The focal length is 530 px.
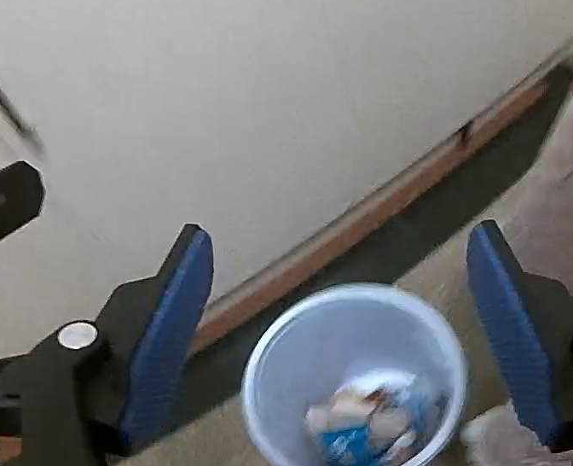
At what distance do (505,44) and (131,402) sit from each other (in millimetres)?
970

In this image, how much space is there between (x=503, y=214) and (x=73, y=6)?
791mm

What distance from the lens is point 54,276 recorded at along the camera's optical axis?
690mm

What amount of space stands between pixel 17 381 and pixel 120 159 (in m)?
0.577

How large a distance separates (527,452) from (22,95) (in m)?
0.558

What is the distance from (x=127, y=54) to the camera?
534mm

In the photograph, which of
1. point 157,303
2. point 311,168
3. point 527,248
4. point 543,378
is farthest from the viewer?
point 311,168

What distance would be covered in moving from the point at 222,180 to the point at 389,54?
0.306m

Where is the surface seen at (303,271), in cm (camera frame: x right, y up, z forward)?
(3.1, -7.1, 96.3)

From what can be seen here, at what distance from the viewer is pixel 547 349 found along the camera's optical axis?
7.8 centimetres

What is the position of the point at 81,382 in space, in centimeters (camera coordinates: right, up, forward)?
(-3.2, -2.5, 7.6)

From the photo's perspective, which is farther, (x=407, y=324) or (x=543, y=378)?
(x=407, y=324)

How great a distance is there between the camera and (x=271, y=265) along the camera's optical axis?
0.922 meters

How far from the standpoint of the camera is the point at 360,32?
2.228 ft

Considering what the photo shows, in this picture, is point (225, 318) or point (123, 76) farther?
point (225, 318)

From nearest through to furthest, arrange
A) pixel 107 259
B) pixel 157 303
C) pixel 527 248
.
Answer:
pixel 157 303
pixel 527 248
pixel 107 259

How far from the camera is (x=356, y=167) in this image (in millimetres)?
870

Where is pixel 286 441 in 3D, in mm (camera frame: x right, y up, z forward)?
(-5, -274, 648)

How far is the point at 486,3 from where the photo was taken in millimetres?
770

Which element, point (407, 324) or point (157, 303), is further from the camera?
point (407, 324)

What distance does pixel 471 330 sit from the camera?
81.8 cm

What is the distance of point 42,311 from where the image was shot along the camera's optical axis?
2.364 ft

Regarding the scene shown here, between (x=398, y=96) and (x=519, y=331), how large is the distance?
769mm
